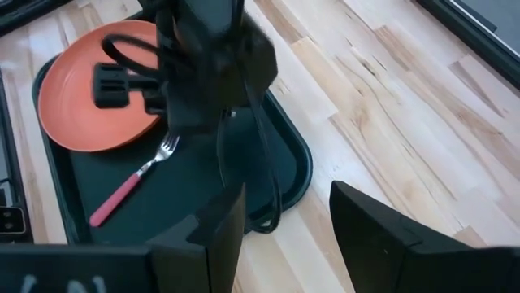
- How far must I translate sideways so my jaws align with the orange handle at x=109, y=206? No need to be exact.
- 24 centimetres to the left
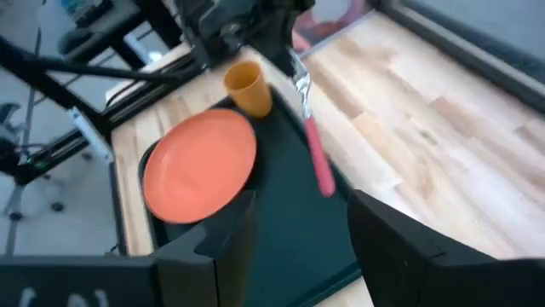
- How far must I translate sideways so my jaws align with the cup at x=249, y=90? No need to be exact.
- 6 centimetres to the left
